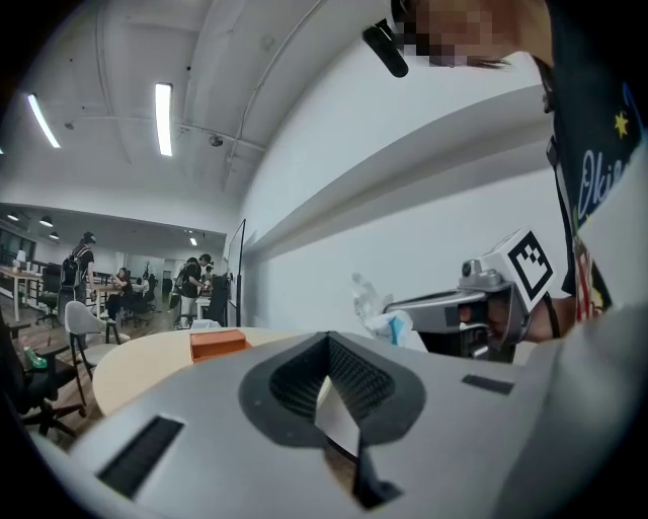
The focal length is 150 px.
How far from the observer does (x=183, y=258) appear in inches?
161.26

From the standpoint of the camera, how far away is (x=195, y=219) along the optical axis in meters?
2.63

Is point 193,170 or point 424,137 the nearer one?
point 424,137

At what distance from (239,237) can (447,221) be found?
176.3 cm

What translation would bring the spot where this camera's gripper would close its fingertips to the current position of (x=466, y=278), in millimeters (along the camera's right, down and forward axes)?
(166, -30, 38)

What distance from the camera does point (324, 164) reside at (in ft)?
2.25

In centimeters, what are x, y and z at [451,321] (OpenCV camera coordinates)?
(12.1, 6.0, 11.5)

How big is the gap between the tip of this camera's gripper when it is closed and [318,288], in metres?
0.78

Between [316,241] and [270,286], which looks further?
[270,286]

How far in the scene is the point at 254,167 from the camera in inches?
92.83

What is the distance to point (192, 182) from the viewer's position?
257.7 centimetres

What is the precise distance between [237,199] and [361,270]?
374.2 cm

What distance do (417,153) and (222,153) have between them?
3124 millimetres

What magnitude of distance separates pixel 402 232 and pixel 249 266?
2.29m

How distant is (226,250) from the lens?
299.8cm

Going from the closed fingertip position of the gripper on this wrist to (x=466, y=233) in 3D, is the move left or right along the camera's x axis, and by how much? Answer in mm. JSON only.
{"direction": "right", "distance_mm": 429}

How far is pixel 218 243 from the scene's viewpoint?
189.96 inches

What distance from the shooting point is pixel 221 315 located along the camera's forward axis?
1558mm

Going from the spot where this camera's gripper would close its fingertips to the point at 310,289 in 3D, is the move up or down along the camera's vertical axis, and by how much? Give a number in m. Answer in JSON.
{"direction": "down", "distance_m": 0.136}

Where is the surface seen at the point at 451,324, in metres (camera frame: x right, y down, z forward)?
(0.121, 0.063, 0.115)

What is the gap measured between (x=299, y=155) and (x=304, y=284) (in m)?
0.91

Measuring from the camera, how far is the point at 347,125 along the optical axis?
1.923ft

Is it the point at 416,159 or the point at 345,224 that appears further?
the point at 345,224

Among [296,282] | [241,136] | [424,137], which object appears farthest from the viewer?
[241,136]

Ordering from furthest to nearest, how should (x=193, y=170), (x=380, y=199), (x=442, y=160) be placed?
(x=193, y=170)
(x=380, y=199)
(x=442, y=160)

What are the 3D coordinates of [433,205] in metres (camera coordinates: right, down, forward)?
(0.382, -0.190, 0.452)

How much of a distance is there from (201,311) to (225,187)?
103.55 inches
